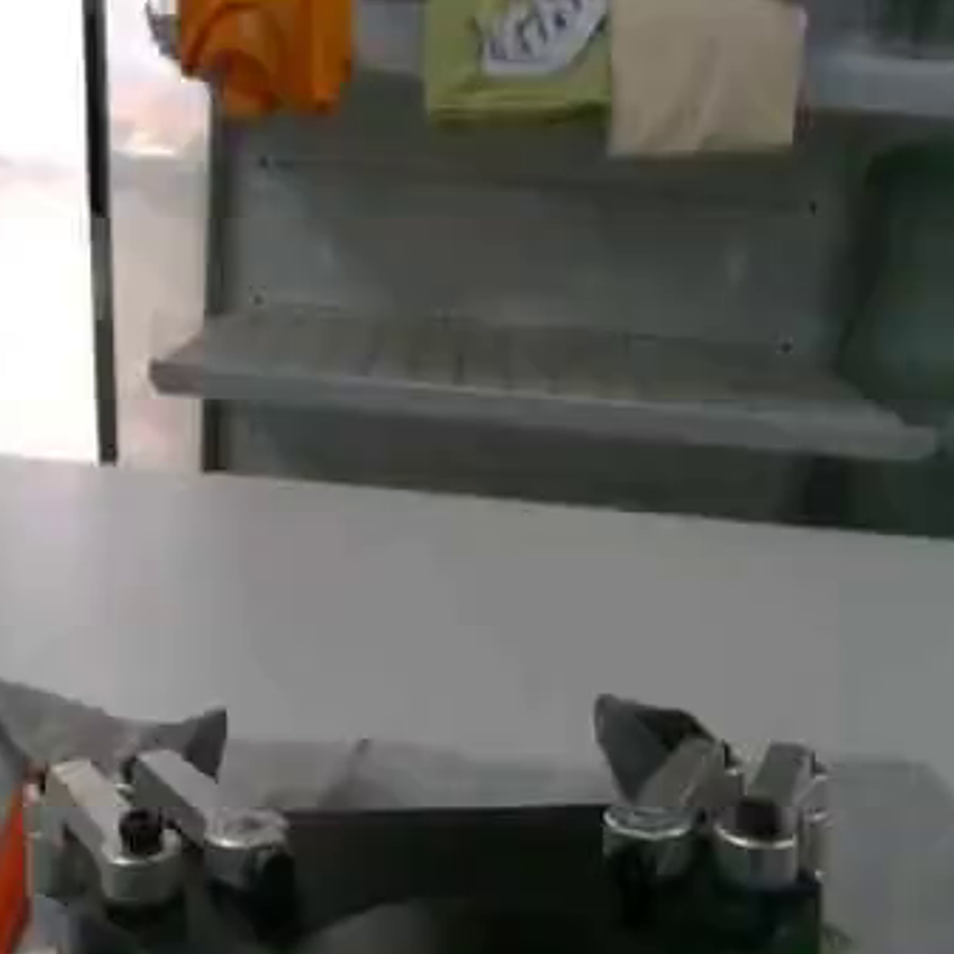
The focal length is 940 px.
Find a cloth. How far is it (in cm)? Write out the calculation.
Position in the image: (709, 46)
Edge pixels: (612, 73), (799, 73)
Apparent size = 799 - 612 = 187 px
True size ≈ 18.9 cm
Distance = focal length × true size / apparent size = 940 × 18.9 / 187 = 95.0 cm
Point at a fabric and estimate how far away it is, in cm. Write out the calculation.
Position in the image: (513, 43)
Edge pixels: (426, 56), (607, 56)
Apparent size = 607 - 426 = 181 px
True size ≈ 18.3 cm
Distance = focal length × true size / apparent size = 940 × 18.3 / 181 = 95.0 cm
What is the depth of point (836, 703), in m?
0.371
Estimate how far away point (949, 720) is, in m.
0.366
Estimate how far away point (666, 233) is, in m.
1.355
